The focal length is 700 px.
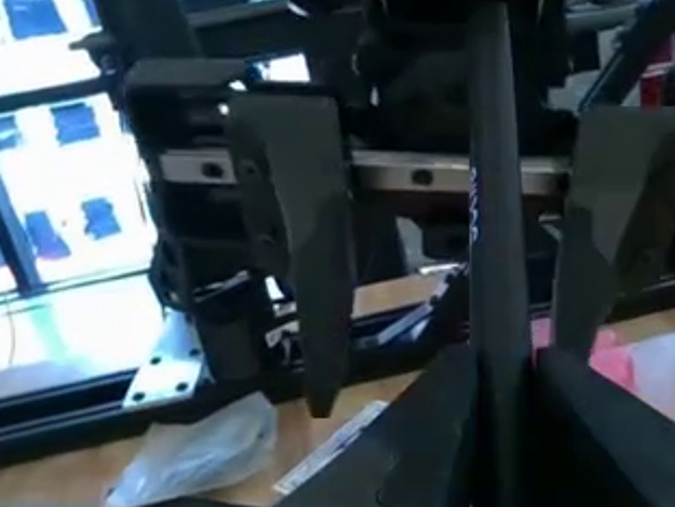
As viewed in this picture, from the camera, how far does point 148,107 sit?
20.2cm

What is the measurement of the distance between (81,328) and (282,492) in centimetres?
240.4

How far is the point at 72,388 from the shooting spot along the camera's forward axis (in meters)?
0.564

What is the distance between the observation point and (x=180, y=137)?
8.32 inches

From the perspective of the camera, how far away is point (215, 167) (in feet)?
0.716

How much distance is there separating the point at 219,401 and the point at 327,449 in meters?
0.116

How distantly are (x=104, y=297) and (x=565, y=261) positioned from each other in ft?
9.583

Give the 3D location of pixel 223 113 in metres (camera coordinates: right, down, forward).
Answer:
(-0.031, -0.039, 0.205)

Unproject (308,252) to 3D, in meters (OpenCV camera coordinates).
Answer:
(-0.006, 0.000, 0.170)

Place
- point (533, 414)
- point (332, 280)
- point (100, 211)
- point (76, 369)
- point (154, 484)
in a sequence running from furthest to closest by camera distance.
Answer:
point (100, 211) > point (76, 369) > point (154, 484) > point (332, 280) > point (533, 414)

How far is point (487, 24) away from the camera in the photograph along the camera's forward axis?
0.153 m

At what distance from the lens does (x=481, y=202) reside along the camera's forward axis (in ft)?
0.390

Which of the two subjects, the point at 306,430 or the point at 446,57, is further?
the point at 306,430

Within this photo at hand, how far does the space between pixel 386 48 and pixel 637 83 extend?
334mm

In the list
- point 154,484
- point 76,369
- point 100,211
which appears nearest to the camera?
point 154,484

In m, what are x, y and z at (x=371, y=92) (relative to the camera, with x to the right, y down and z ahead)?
(0.011, -0.048, 0.208)

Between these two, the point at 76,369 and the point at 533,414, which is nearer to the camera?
the point at 533,414

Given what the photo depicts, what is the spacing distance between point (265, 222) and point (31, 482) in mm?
366

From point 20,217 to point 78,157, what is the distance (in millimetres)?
343

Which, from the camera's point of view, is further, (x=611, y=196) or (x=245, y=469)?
(x=245, y=469)

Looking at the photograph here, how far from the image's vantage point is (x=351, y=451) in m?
0.071

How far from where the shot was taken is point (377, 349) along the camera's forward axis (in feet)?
1.669

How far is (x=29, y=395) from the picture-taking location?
0.569m
